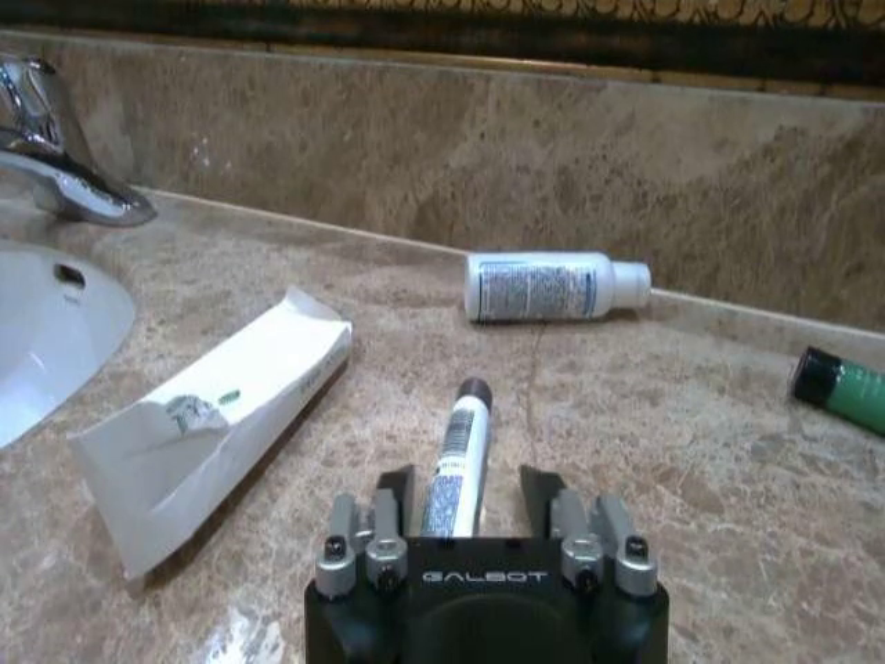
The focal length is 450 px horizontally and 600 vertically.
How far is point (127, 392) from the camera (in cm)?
27.7
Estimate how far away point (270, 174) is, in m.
0.476
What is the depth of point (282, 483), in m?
0.229
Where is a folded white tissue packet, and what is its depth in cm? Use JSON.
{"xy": [208, 430], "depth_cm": 20.0}
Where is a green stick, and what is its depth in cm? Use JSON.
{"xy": [837, 381], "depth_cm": 26.8}
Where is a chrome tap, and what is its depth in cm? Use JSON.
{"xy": [56, 180], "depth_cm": 44.2}
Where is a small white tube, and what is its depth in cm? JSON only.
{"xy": [466, 422], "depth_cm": 23.3}
